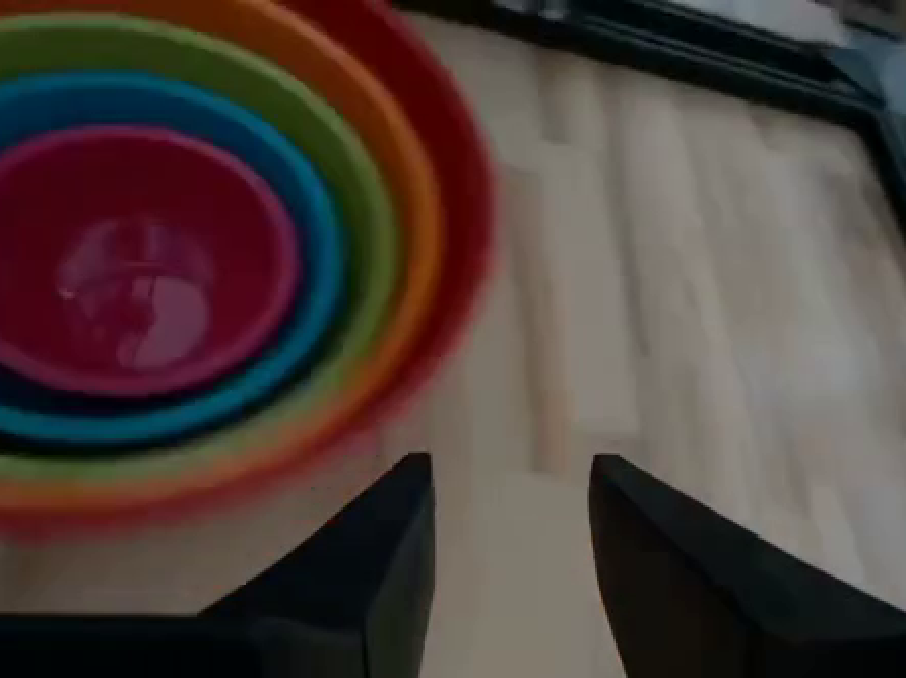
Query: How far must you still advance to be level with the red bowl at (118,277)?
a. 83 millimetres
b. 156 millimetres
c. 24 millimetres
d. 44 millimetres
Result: b
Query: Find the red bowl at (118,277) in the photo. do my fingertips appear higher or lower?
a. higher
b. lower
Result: b
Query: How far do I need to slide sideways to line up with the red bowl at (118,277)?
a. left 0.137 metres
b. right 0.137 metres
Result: a
